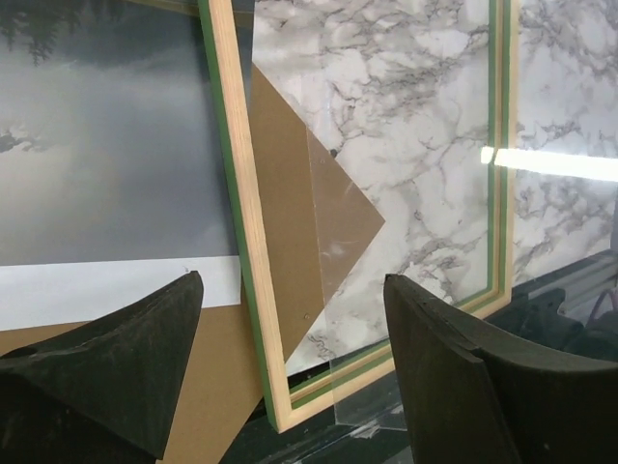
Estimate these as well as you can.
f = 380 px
Q1. Give me the depth of the spot at pixel (110, 250).
1. 13.3 centimeters
2. 43.0 centimeters
3. 77.3 centimeters
4. 23.9 centimeters
A1. 4

Q2. How much more distant than the spot at pixel (211, 401) is the spot at pixel (467, 246)?
1. 20.8 centimeters
2. 10.5 centimeters
3. 14.8 centimeters
4. 7.5 centimeters
A2. 3

Q3. What depth does the camera see the spot at pixel (84, 201) at?
1. 5.4 centimeters
2. 11.1 centimeters
3. 22.8 centimeters
A3. 3

Q4. Need depth of the spot at pixel (499, 82) from the camera.
1. 42.1 centimeters
2. 113.3 centimeters
3. 25.7 centimeters
4. 69.1 centimeters
A4. 1

Q5. What's the depth to the spot at pixel (98, 72)?
1. 33.4 centimeters
2. 22.1 centimeters
3. 50.6 centimeters
4. 76.7 centimeters
A5. 2

Q6. Work out how far the spot at pixel (163, 328) is from the camera's viewpoint.
1. 23.1 centimeters
2. 10.8 centimeters
3. 104.2 centimeters
4. 49.0 centimeters
A6. 2

Q7. If you stretched a string from the spot at pixel (98, 72) straight to the spot at pixel (84, 201), how long would it be?
1. 15.1 centimeters
2. 7.7 centimeters
3. 3.9 centimeters
A7. 2

Q8. Distance of the spot at pixel (499, 82) relative to the spot at pixel (467, 246)?
1. 72.8 centimeters
2. 18.7 centimeters
3. 36.9 centimeters
4. 9.5 centimeters
A8. 2

